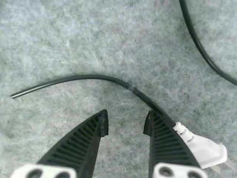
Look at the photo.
Question: camera to the black lead at (92,78) distance pls
(in cm) Round it.
Answer: 12 centimeters

Question: So how far is the black lead at (92,78) from pixel (223,50)? (in cm) Round it.
Answer: 10 centimeters

Question: the depth at the white two-prong plug at (201,148)? (in cm) Round it.
Answer: 12 centimeters

Question: Please estimate how far the white two-prong plug at (201,148) lies from pixel (200,60). (in cm) Round it.
Answer: 7 centimeters

Question: camera to pixel (223,50) distance pls
(in cm) Round it.
Answer: 13 centimeters

